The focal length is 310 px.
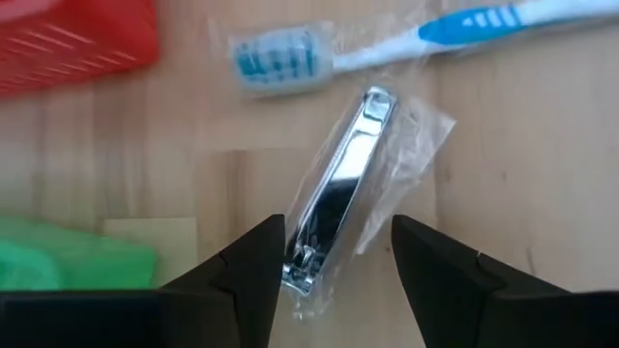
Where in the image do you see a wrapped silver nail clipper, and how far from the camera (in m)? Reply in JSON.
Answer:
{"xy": [338, 188], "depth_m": 0.113}

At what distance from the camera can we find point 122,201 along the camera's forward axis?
13.0 centimetres

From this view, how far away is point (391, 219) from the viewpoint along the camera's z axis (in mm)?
117

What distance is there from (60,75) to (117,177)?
4.5cm

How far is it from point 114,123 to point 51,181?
0.038 m

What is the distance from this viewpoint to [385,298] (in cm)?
11.6

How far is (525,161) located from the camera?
0.368 feet

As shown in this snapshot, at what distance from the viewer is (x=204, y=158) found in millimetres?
127

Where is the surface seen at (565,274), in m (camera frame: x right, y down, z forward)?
(0.089, 0.034, 0.109)

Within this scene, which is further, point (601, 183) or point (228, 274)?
point (601, 183)

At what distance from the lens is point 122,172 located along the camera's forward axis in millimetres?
131

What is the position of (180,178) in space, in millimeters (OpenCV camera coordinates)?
(-54, 1, 128)

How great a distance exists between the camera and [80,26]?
90 mm

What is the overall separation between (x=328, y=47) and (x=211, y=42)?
0.050 metres

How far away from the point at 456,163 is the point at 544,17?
0.188ft

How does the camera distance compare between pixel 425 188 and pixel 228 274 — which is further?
pixel 425 188

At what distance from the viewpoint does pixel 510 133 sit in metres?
0.113

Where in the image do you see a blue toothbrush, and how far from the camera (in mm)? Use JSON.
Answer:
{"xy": [406, 43], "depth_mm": 114}
